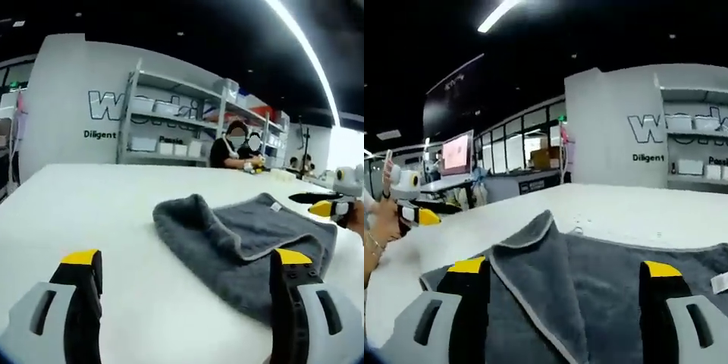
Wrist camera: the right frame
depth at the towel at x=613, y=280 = 185 millimetres.
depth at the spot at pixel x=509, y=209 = 633 millimetres.
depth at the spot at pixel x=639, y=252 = 231 millimetres.
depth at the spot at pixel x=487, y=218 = 544 millimetres.
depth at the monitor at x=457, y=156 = 808 millimetres.
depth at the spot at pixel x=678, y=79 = 1485 millimetres.
